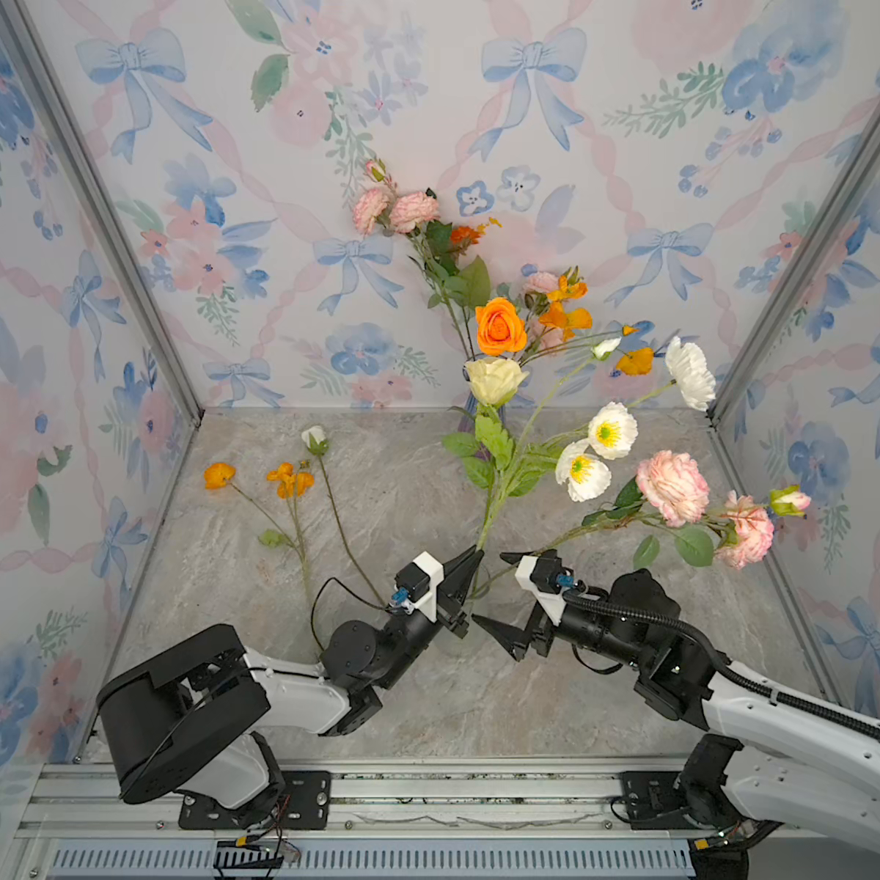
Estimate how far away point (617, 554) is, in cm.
101.3
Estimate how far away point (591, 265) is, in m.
1.005
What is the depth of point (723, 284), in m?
1.028
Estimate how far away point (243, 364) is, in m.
1.177
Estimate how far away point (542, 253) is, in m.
0.985
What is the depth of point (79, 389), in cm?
86.6
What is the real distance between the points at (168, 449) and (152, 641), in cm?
43.1
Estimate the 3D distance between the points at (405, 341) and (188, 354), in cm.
46.0
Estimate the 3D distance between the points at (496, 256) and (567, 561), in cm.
56.8
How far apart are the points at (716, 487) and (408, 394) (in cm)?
67.4
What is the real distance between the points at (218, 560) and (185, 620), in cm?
11.9
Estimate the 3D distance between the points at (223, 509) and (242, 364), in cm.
32.3
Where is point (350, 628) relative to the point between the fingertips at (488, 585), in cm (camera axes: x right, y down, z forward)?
-16.6, 2.2, -12.3
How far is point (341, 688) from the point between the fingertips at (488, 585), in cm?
23.2
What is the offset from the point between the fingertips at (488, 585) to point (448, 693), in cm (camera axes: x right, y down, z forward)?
-4.8, 19.5, 12.3
